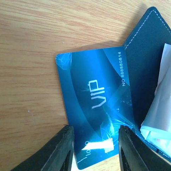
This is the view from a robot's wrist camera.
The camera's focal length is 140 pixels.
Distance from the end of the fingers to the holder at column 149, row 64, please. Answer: 3 inches
